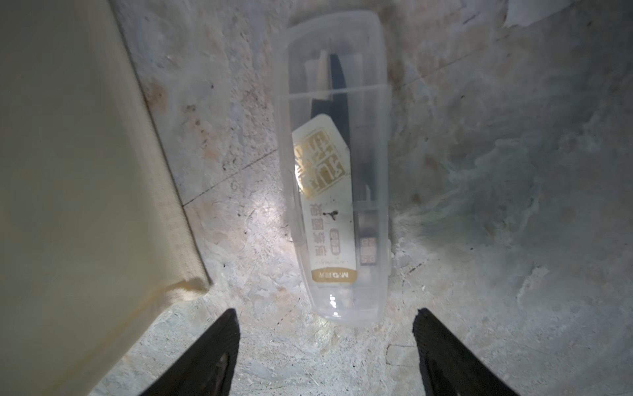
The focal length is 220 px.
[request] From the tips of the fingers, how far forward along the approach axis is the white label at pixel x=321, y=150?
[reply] 2.7 cm
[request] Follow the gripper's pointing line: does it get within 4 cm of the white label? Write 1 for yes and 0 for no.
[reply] 0
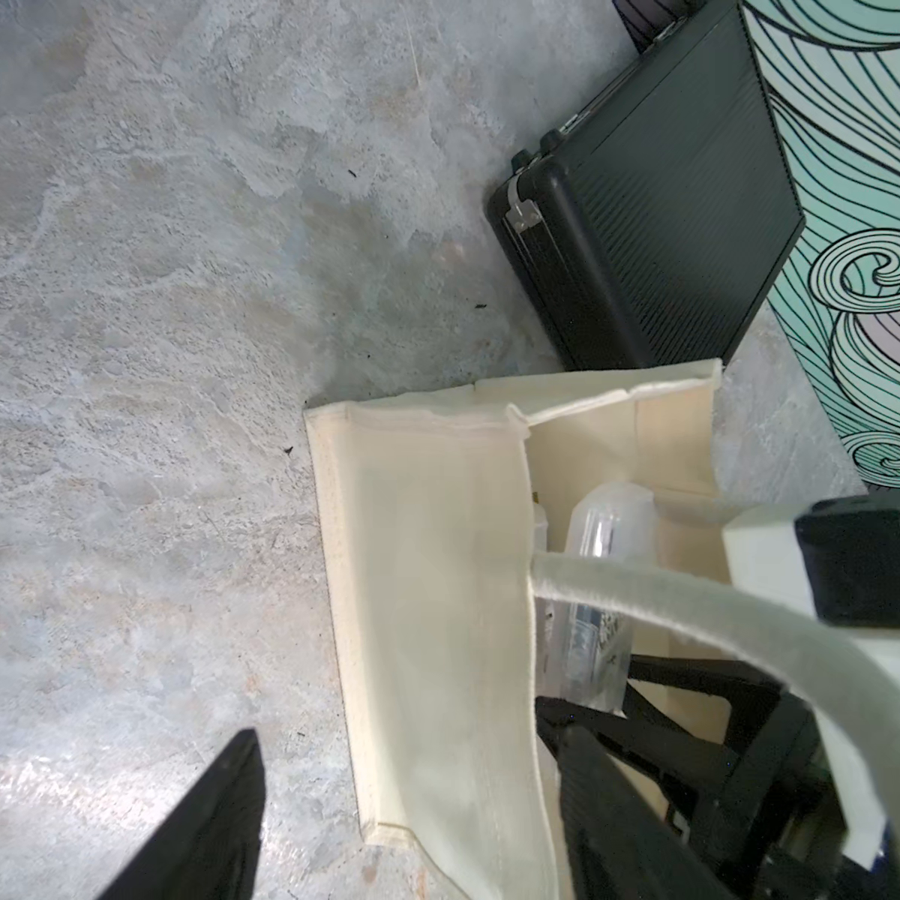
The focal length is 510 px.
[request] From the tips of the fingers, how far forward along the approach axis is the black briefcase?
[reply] 31.0 cm
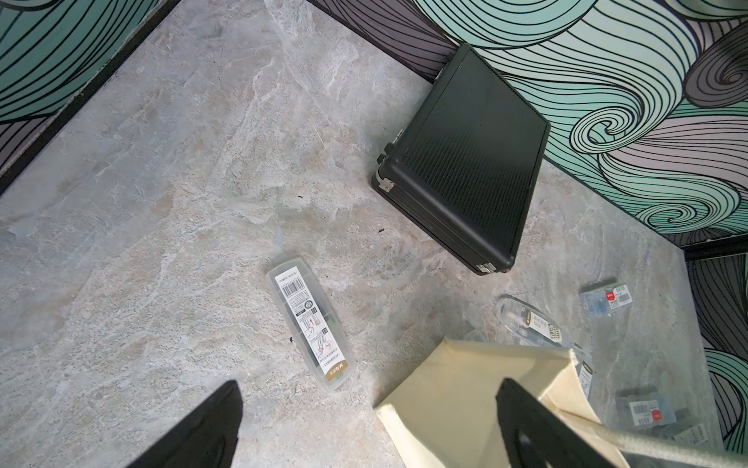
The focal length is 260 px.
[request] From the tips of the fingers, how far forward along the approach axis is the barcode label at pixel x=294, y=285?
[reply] 16.2 cm
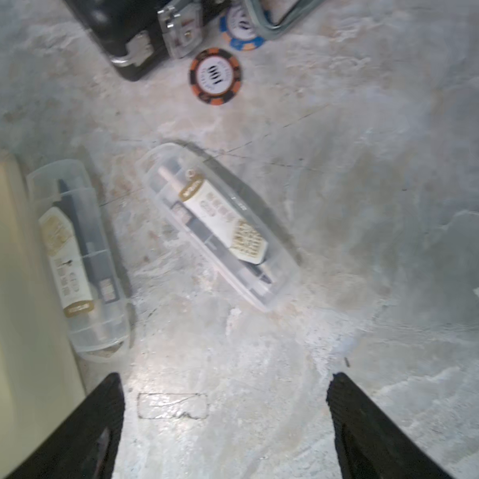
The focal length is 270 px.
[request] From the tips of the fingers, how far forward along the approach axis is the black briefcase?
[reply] 13.3 cm
